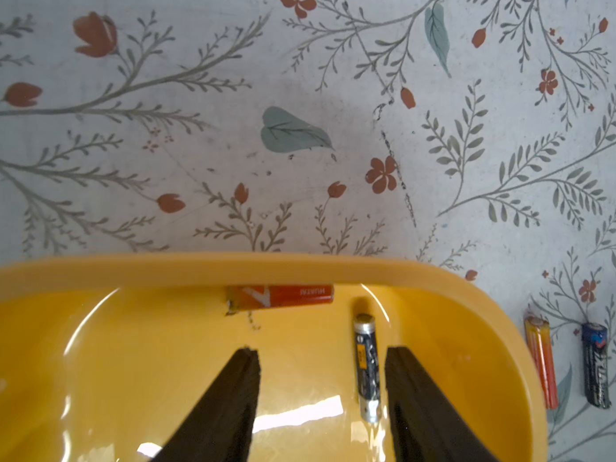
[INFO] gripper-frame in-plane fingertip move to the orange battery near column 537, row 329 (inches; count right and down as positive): +4.3, +1.6
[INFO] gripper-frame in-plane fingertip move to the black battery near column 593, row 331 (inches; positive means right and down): +5.8, +2.0
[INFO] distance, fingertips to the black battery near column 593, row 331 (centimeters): 16.3
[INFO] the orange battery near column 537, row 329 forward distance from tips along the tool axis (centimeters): 4.7
